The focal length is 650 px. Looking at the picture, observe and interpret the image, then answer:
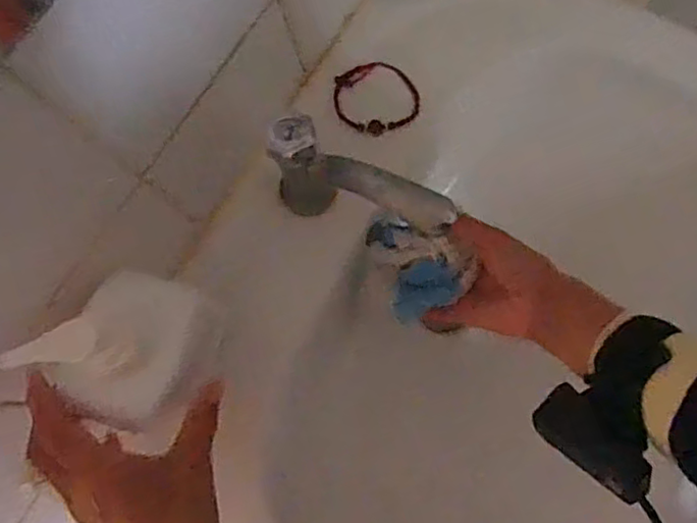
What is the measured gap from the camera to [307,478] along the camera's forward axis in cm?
49.3

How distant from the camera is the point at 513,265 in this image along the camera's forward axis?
452 mm

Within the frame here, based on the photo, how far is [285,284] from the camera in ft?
1.712

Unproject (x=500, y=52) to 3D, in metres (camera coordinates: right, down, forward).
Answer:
(0.130, -0.179, 0.532)

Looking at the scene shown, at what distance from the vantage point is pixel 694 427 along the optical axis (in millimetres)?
339

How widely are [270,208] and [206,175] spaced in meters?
0.055

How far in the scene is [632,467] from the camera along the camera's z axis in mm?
370

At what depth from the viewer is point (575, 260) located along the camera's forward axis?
509 mm

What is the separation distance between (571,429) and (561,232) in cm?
18.0

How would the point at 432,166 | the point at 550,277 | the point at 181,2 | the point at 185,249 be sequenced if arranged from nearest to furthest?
the point at 181,2
the point at 550,277
the point at 185,249
the point at 432,166

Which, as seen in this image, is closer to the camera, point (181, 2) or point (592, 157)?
point (181, 2)

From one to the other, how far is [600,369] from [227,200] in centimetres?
29.7

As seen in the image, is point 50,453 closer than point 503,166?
Yes

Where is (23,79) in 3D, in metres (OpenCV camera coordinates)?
(-0.138, -0.079, 0.285)

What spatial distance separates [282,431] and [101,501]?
0.166 m

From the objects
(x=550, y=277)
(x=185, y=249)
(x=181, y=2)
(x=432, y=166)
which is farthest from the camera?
(x=432, y=166)

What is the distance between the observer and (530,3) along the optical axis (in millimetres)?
511

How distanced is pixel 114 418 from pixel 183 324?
5.8cm

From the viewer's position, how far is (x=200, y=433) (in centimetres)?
38.2

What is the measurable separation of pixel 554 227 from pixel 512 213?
38 millimetres

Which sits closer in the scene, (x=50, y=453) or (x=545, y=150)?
(x=50, y=453)

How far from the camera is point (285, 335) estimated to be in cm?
51.8

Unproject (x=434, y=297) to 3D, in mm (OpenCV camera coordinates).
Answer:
(66, 26, 495)
